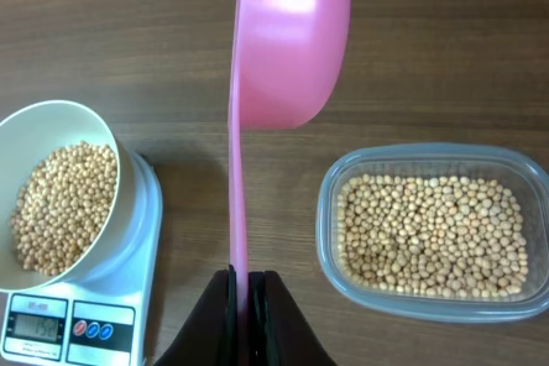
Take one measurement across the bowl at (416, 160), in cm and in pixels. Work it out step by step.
True span: about 12.1 cm
Opposite edges: (443, 144), (443, 320)
Apparent span = 320 - 144 = 176 px
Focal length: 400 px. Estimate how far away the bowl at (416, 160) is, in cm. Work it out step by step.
Distance from the camera = focal length * true span / apparent span = 400 * 12.1 / 176 = 27.5 cm
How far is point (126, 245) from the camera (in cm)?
36.9
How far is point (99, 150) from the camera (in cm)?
39.9
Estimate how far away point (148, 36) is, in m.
0.50
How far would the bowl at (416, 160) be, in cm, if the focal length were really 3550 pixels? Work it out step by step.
Distance from the camera = focal length * true span / apparent span = 3550 * 12.1 / 176 = 244.1 cm
